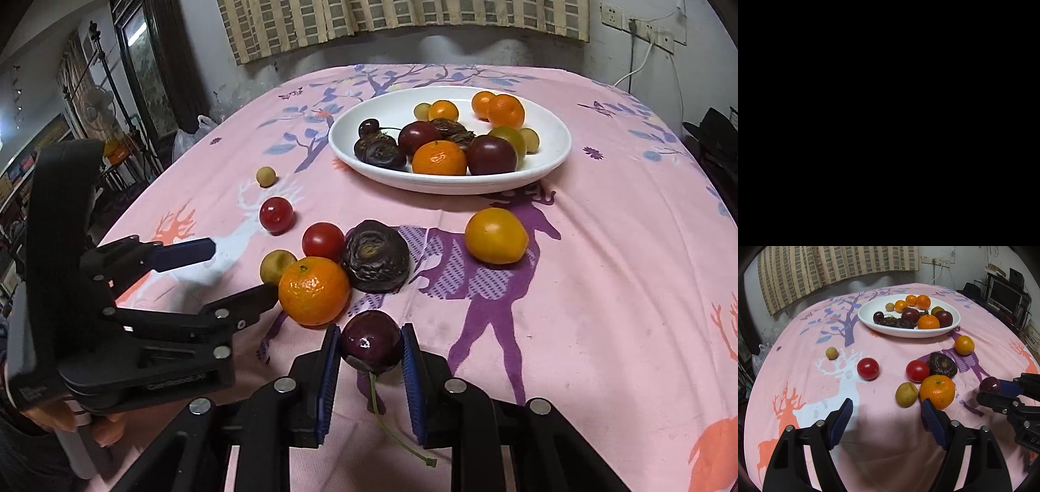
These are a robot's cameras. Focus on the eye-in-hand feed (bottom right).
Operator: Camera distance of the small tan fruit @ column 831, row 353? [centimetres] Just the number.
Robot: 19.4
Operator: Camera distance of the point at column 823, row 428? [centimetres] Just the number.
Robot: 6.4
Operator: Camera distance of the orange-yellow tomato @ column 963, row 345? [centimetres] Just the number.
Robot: 16.5
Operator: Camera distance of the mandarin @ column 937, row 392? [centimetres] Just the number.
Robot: 11.2
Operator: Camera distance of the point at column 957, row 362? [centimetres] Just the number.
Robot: 17.3
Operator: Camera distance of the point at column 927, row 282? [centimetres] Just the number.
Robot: 84.6
